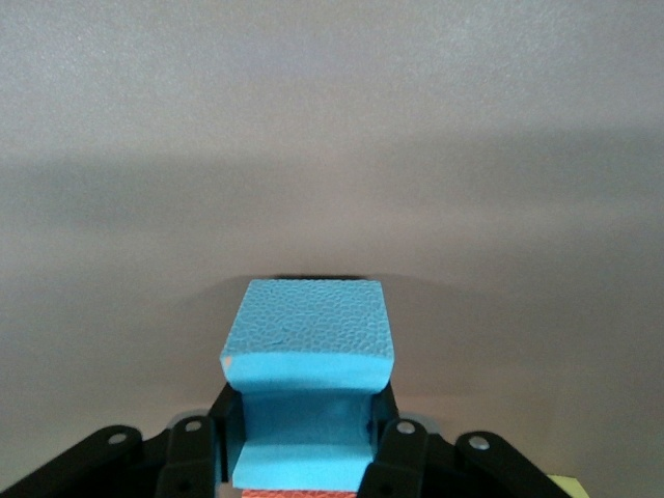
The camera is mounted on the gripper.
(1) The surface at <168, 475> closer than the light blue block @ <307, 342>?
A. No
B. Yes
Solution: B
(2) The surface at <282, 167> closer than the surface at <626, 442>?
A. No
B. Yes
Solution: B
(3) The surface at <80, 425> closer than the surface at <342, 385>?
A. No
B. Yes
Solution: A
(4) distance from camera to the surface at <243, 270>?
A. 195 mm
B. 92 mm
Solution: A
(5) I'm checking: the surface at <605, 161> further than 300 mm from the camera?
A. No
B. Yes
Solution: A
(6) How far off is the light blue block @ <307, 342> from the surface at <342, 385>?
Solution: 19 mm
